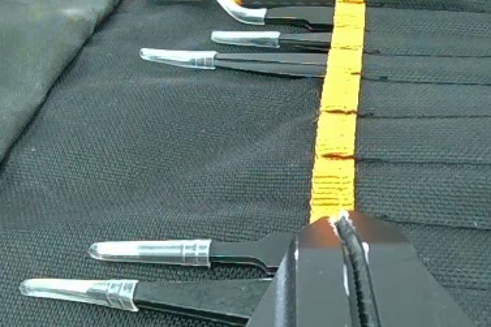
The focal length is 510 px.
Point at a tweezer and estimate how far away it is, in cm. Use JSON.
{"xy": [300, 65], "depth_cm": 16.5}
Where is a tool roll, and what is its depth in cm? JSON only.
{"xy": [31, 143], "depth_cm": 15.2}
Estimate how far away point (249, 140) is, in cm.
14.8
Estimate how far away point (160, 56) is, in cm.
17.3
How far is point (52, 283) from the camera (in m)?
0.121
